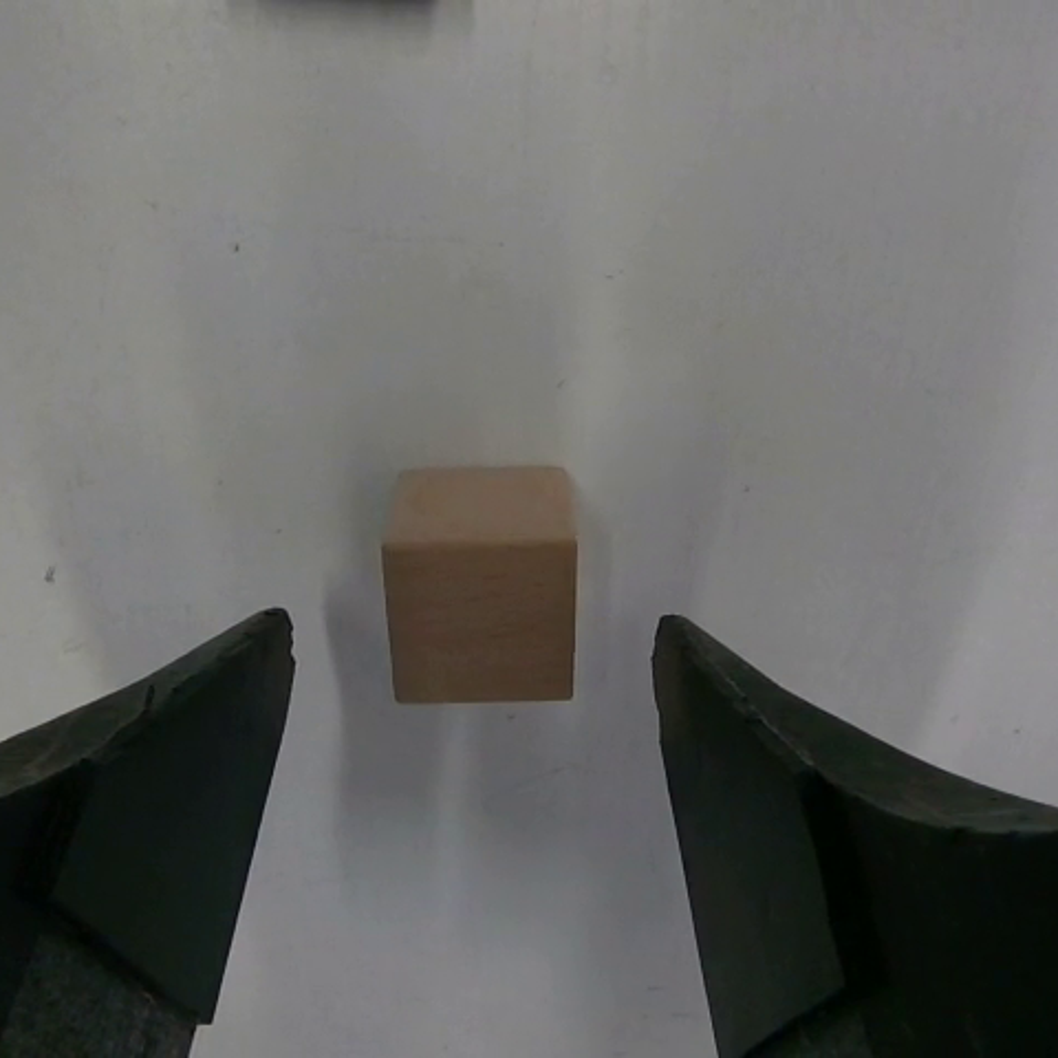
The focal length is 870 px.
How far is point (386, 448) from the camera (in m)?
0.154
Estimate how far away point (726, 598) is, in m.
0.169
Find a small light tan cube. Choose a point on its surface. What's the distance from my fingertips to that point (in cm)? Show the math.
Where the fingertips would meet: at (469, 632), depth ≈ 14.9 cm
Small light tan cube: at (479, 538), depth ≈ 13.2 cm
Ahead = object depth − fingertip depth = 13.2 − 14.9 = -1.7 cm
Right of the fingertips ≈ 0.2 cm
Down from the fingertips ≈ -1.6 cm
Total distance = √(ahead² + right² + down²) = √((-1.7)² + 0.2² + (-1.6)²) = 2.3 cm
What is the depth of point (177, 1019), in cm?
9.9
